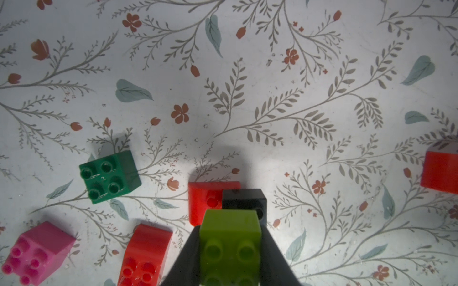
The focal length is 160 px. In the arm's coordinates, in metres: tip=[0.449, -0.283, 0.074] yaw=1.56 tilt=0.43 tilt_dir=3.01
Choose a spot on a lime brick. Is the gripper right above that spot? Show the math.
Lime brick: at (229, 234)
Where the gripper would land: (228, 232)
Gap right in the picture ≈ 0.000 m
Gap up in the picture ≈ 0.009 m
Picture right, in the arm's axes = (cos(yaw), sin(yaw)) = (cos(1.56), sin(1.56)) = (0.011, 1.000)
Picture up, in the arm's axes = (-sin(yaw), cos(yaw)) = (-1.000, 0.011)
Move = gap right × picture right + gap up × picture up = 0.000 × (0.011, 1.000) + 0.009 × (-1.000, 0.011) = (-0.009, 0.000) m
Target = tip + move = (0.449, -0.283) + (-0.009, 0.000) = (0.440, -0.283) m
Distance to move = √((-0.009)² + 0.000²) = 0.009 m
Lined up (within 0.02 m)? 0.009 < 0.02, so yes
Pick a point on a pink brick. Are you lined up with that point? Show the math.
Pink brick: at (42, 247)
Where the gripper would land: (228, 232)
Gap right in the picture ≈ -0.150 m
Gap up in the picture ≈ -0.031 m
Picture right, in the arm's axes = (cos(yaw), sin(yaw)) = (cos(1.56), sin(1.56)) = (0.011, 1.000)
Picture up, in the arm's axes = (-sin(yaw), cos(yaw)) = (-1.000, 0.011)
Move = gap right × picture right + gap up × picture up = -0.150 × (0.011, 1.000) + (-0.031) × (-1.000, 0.011) = (0.029, -0.150) m
Target = tip + move = (0.449, -0.283) + (0.029, -0.150) = (0.478, -0.433) m
Distance to move = √(0.029² + (-0.150)²) = 0.153 m
Lined up (within 0.02 m)? 0.153 ≥ 0.02, so no
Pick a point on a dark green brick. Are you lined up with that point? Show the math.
Dark green brick: at (110, 177)
Where the gripper would land: (228, 232)
Gap right in the picture ≈ -0.091 m
Gap up in the picture ≈ 0.024 m
Picture right, in the arm's axes = (cos(yaw), sin(yaw)) = (cos(1.56), sin(1.56)) = (0.011, 1.000)
Picture up, in the arm's axes = (-sin(yaw), cos(yaw)) = (-1.000, 0.011)
Move = gap right × picture right + gap up × picture up = -0.091 × (0.011, 1.000) + 0.024 × (-1.000, 0.011) = (-0.025, -0.091) m
Target = tip + move = (0.449, -0.283) + (-0.025, -0.091) = (0.424, -0.374) m
Distance to move = √((-0.025)² + (-0.091)²) = 0.094 m
Lined up (within 0.02 m)? 0.094 ≥ 0.02, so no
